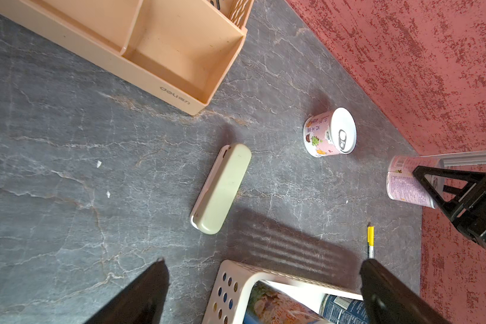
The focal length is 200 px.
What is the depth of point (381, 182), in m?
0.54
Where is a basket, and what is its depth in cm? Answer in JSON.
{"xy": [150, 29], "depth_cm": 22.0}
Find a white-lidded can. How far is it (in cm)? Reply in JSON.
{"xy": [406, 190], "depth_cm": 31.5}
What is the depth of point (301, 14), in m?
0.43
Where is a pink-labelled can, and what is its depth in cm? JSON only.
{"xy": [329, 132], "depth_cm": 32.8}
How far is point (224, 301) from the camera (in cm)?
21.6
